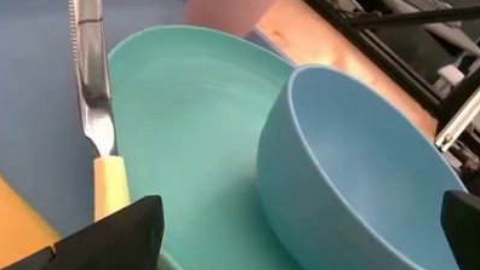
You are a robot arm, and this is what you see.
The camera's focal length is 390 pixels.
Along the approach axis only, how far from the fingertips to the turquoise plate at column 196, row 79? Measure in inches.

8.0 inches

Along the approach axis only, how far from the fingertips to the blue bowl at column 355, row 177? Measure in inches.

6.5 inches

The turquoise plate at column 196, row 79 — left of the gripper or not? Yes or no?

Yes

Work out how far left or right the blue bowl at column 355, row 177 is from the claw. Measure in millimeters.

Right by 57 millimeters

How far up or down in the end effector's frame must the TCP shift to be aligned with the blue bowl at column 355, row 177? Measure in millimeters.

Down by 71 millimeters

